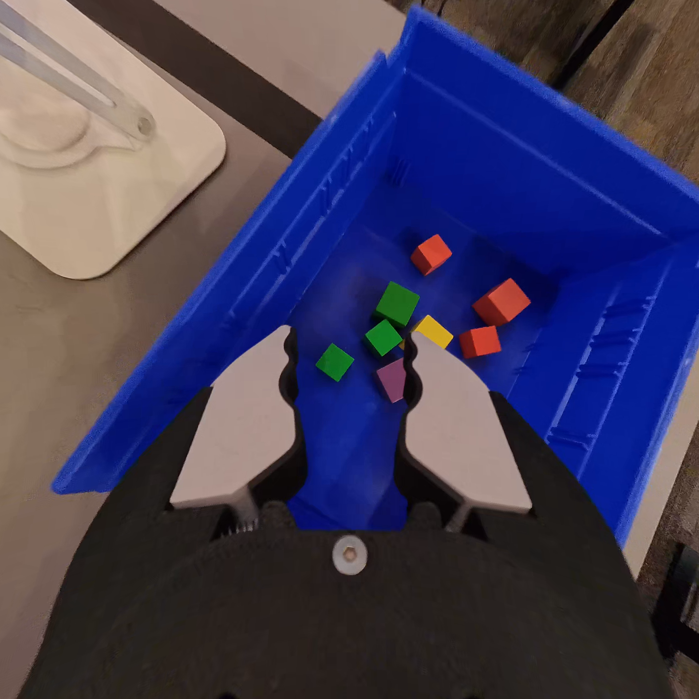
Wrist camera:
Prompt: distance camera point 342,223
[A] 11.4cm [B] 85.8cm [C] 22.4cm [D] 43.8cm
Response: [C]

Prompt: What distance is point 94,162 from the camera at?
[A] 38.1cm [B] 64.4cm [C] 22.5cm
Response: [C]

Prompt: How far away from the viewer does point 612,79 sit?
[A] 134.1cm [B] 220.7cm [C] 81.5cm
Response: [A]

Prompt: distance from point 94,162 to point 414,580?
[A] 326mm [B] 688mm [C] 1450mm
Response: [A]

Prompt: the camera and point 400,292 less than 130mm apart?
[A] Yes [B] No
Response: [B]

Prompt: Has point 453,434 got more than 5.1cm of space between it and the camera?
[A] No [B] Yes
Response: [B]

